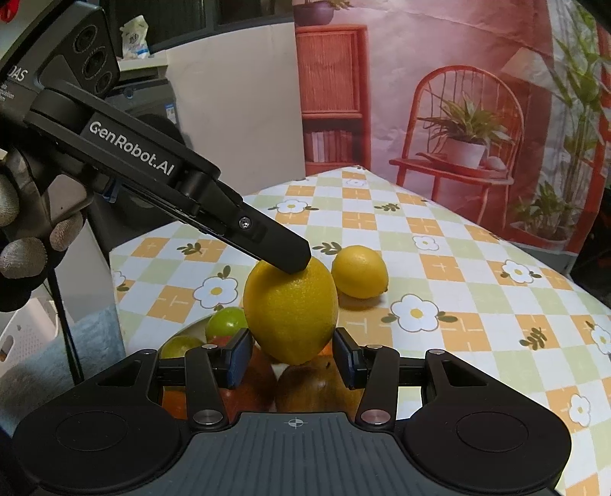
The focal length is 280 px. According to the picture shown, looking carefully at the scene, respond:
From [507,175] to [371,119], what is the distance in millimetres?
507

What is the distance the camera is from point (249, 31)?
86.5 cm

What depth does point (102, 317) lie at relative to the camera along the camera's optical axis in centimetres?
30.9

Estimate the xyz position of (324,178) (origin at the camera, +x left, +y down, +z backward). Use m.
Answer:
(-0.069, -0.195, -0.604)

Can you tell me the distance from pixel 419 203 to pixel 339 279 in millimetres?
311

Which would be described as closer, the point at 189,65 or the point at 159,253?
the point at 159,253

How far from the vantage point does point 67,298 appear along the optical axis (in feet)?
2.499

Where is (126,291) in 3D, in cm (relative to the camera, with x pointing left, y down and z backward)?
(22.8, 3.3, -34.3)

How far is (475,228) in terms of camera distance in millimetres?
423

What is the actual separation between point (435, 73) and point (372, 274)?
73.8cm

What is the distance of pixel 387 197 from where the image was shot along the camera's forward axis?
517 millimetres

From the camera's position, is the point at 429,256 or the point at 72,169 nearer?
the point at 72,169

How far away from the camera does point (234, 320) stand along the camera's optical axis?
0.233 meters

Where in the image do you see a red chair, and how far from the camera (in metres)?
(466, 126), 0.678 metres

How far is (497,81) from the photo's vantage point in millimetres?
551

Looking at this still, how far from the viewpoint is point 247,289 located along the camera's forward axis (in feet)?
0.451

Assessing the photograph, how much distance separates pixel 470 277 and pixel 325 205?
27.6 cm

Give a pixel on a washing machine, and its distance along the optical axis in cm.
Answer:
(153,110), 96.0 cm

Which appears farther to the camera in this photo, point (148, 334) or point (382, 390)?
point (148, 334)
